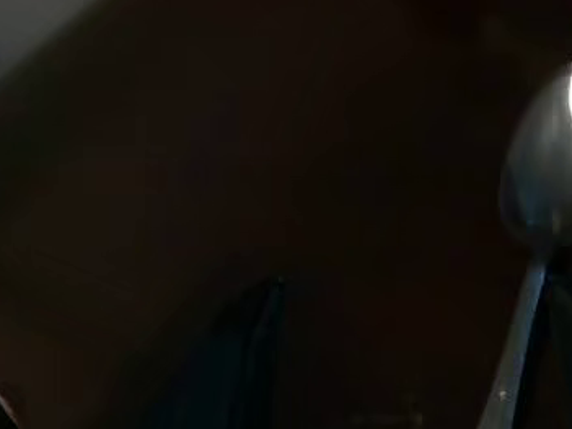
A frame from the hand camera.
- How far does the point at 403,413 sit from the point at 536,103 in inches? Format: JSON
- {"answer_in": 4}
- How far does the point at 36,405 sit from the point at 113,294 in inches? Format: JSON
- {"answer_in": 2}
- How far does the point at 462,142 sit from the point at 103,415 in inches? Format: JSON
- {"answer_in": 6}
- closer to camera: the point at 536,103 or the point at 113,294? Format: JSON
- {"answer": "point at 536,103"}
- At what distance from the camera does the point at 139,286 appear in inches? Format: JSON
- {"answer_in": 11}
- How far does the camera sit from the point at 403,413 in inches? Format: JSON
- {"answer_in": 7}
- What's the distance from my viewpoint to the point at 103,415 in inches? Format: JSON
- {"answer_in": 9}
